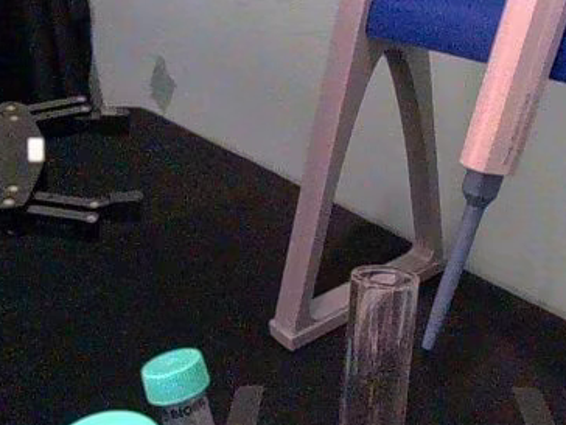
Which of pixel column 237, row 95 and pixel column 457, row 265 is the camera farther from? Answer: Pixel column 237, row 95 sits farther back.
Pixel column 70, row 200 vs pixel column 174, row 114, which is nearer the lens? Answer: It's pixel column 70, row 200.
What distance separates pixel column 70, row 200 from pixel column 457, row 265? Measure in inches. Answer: I'd say 8.5 in.
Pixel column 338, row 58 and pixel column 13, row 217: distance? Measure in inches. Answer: Somewhere around 7.9 in.
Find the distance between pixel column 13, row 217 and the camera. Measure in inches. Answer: Roughly 13.9 in from the viewpoint.
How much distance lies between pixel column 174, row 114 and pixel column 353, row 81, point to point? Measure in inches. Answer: It's about 20.2 in.
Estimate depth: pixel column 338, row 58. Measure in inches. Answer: Around 14.2 in.
